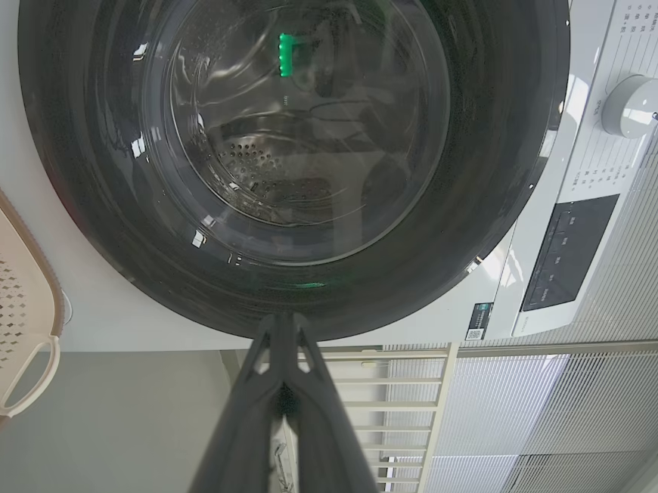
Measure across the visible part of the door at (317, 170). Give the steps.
Real size ≈ 46.7 cm
Edges: (45, 170), (541, 170)
Apparent size = 541 - 45 = 496 px
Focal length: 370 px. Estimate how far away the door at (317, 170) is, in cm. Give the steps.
Depth = focal length * real size / apparent size = 370 * 46.7 / 496 = 34.8 cm
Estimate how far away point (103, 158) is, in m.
0.360
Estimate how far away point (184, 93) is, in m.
0.382
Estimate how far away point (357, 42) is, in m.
0.337
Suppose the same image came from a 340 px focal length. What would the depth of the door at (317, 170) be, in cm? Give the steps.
Depth = focal length * real size / apparent size = 340 * 46.7 / 496 = 32.0 cm
